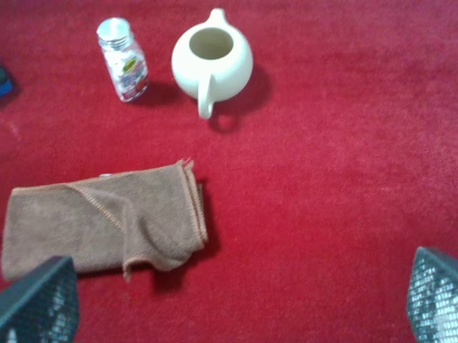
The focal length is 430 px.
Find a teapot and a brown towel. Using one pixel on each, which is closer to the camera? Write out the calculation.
Teapot: pixel (212, 56), depth ≈ 48.9 cm
Brown towel: pixel (124, 219), depth ≈ 37.8 cm
Compare the depths: 37.8 < 48.9
Closer to the camera: brown towel
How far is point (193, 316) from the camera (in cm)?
37.0
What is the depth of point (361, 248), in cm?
40.1
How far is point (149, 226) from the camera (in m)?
0.381
